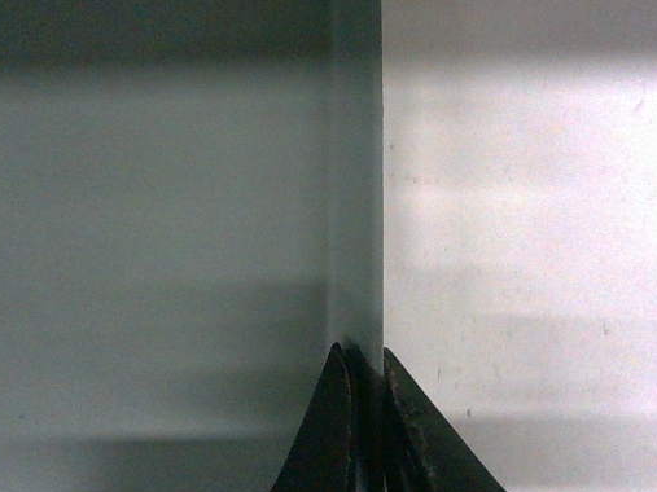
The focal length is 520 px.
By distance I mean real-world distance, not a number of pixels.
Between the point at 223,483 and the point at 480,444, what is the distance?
0.173ft

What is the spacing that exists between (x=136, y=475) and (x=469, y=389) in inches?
2.75

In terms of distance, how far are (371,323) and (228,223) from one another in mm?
37

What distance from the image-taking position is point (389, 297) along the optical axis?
10.9 centimetres

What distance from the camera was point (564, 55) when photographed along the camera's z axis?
0.123m

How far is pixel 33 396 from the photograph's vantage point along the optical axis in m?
0.104

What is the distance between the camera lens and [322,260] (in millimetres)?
109

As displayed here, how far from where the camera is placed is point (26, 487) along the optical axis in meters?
0.101

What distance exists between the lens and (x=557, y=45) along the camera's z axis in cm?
12.3

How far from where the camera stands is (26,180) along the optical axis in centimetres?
11.3

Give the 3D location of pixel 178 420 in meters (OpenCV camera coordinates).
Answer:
(-0.031, 0.036, 0.104)

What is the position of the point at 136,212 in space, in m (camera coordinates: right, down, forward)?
(-0.042, -0.007, 0.112)

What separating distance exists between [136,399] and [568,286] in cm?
9.4

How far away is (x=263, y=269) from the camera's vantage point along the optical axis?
109mm

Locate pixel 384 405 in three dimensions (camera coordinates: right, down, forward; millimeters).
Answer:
(9, 26, 84)

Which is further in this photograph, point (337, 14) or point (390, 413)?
point (337, 14)

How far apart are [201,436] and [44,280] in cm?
4.8

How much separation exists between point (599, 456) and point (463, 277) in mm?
45

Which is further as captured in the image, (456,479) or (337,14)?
(337,14)

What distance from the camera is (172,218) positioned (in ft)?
0.366

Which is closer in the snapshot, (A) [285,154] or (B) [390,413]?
(B) [390,413]
